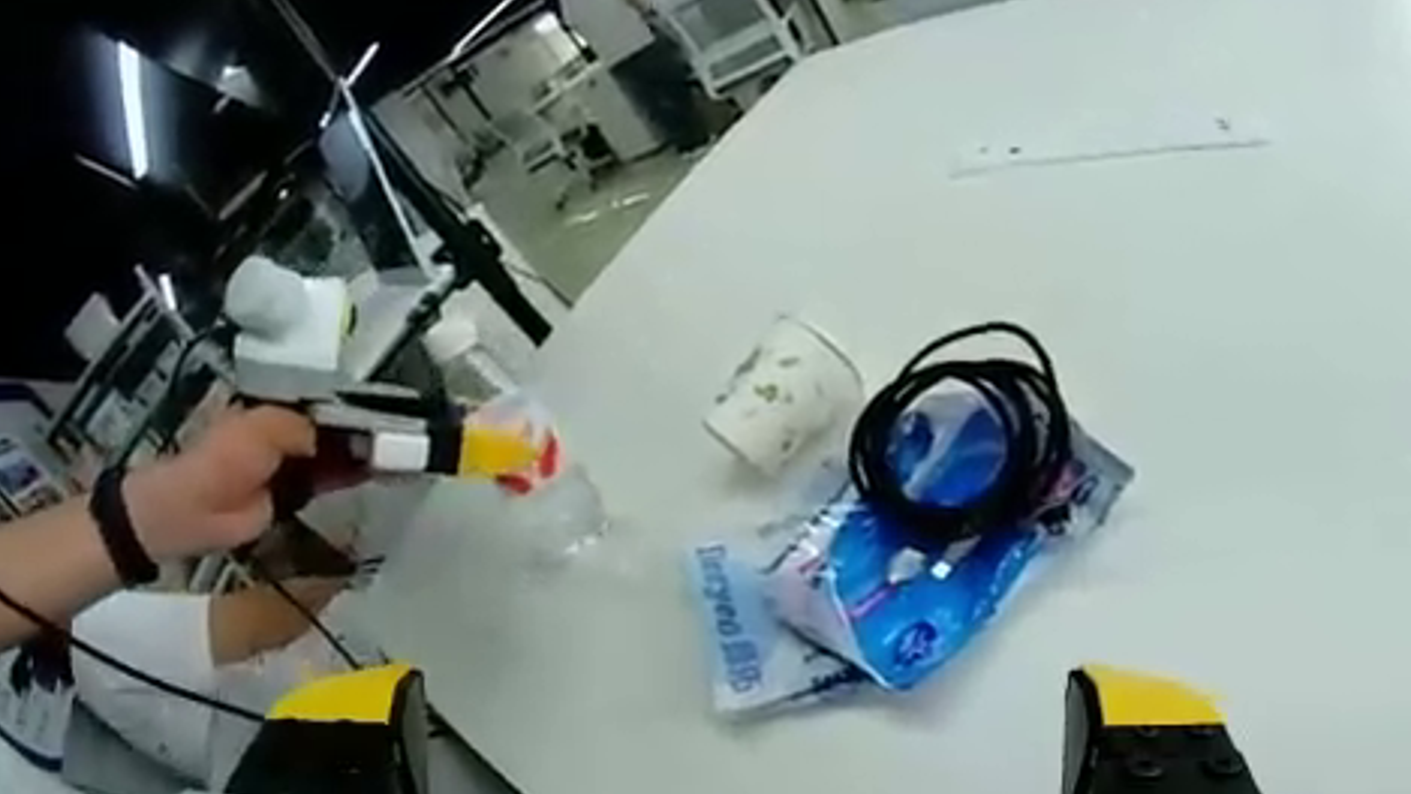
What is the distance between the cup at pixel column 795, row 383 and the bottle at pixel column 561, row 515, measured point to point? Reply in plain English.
They're about 0.176 meters apart.
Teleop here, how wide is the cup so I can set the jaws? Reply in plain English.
Around 0.058 meters across.
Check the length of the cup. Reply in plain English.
Somewhere around 0.082 meters.
